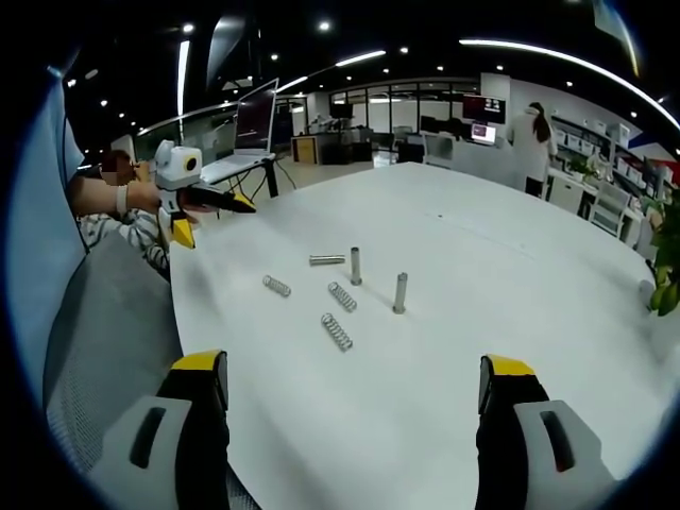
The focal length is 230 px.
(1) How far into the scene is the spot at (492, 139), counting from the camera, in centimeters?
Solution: about 244.5cm
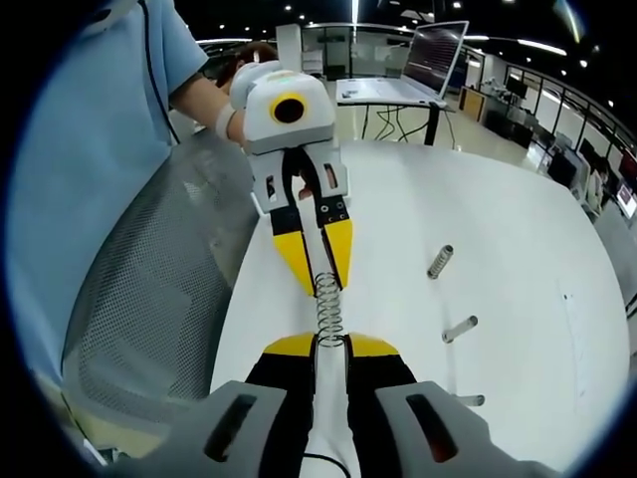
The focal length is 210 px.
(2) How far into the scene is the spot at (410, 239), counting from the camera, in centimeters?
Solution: about 29.9cm
